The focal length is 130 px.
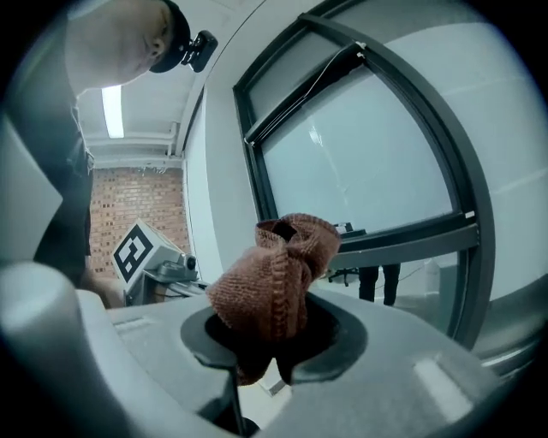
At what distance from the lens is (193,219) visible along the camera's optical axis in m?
1.087

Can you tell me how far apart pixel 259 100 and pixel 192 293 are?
1.395m

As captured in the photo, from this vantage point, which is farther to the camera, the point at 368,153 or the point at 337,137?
the point at 337,137

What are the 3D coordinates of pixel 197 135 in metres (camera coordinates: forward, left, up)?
(0.963, 0.707, 0.766)

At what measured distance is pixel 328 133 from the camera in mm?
529

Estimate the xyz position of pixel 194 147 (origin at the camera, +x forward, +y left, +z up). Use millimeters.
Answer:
(1011, 746, 670)

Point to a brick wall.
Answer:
(137, 206)

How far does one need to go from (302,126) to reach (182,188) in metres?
1.857

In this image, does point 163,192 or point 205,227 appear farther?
point 163,192

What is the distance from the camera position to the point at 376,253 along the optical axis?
379mm

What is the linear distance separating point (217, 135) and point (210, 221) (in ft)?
1.950

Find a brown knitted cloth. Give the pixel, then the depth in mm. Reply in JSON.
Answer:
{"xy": [274, 283], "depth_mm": 59}

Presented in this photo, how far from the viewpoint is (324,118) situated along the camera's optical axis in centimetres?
52.8

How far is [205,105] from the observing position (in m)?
0.744

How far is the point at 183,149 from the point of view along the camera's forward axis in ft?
5.431

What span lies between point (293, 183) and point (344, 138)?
34.5 cm

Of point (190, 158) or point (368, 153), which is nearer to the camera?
point (368, 153)

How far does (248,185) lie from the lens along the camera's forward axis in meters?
0.822

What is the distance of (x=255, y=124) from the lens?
0.737 meters
